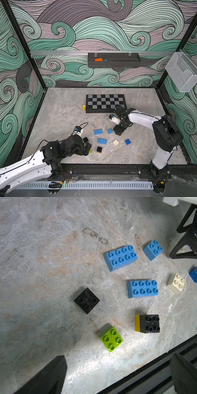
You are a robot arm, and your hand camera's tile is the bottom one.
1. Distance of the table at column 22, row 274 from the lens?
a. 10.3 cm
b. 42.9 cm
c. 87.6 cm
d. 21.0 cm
d
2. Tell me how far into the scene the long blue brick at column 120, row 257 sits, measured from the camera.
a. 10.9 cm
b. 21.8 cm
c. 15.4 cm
b
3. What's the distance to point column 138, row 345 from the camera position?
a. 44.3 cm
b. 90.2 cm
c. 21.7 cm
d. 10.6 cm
c
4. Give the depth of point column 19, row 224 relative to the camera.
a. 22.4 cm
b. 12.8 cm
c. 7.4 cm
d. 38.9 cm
a
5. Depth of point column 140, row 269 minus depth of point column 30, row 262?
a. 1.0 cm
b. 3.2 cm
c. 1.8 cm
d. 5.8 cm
b
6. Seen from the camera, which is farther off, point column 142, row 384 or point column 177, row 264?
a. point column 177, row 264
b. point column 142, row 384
a
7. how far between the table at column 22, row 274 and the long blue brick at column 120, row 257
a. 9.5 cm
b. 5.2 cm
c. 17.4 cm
c
